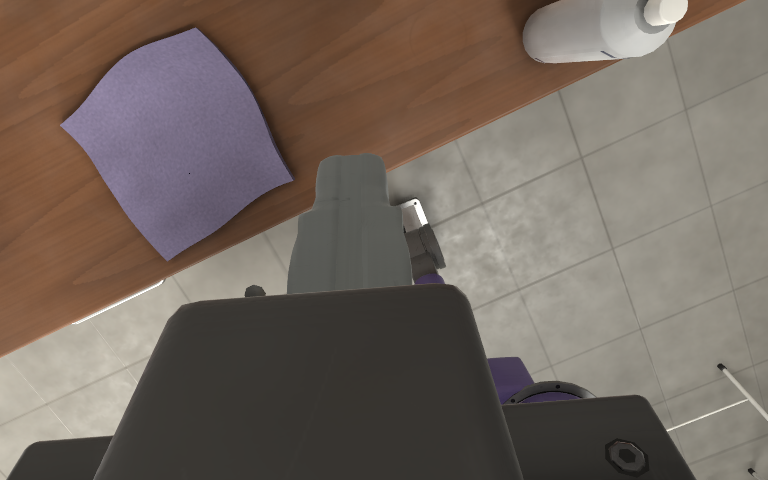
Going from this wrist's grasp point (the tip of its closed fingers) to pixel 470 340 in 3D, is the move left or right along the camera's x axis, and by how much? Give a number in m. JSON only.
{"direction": "right", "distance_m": 0.018}

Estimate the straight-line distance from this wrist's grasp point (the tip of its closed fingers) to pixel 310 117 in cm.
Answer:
30.9

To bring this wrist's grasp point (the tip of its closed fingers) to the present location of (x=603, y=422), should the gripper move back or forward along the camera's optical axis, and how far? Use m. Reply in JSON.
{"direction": "back", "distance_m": 0.106}

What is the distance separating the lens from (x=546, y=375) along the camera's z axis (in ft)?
5.219

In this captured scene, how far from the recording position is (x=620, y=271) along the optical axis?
58.33 inches

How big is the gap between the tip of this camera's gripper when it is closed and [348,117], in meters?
0.306

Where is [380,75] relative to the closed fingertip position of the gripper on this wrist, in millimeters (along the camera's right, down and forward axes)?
(7, -128, 279)

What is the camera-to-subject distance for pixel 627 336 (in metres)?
1.554

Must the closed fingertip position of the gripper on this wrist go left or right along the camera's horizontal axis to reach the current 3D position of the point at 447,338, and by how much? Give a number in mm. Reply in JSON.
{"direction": "right", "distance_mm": 16}

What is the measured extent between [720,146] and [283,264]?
1.280 meters

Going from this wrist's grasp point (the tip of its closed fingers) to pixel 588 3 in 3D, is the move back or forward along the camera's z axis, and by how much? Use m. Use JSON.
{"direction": "forward", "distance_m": 0.144}

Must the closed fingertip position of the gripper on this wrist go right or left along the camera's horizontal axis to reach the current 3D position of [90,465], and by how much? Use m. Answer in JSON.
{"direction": "left", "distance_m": 0.025}

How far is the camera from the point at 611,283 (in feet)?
4.900

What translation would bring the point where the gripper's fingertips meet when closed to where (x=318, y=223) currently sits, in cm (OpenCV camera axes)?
(-0.6, 1.7, -4.2)

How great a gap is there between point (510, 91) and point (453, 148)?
2.963 ft

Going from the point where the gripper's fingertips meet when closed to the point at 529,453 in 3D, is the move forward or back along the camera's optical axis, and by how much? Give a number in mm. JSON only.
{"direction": "back", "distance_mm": 109}

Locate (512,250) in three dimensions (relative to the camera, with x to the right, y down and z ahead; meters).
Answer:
(0.379, 0.031, 1.449)

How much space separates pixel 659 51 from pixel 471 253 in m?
0.725

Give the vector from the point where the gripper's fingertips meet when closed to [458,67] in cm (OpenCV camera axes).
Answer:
(7.8, -13.6, 27.9)

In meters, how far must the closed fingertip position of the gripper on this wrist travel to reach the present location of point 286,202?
0.326
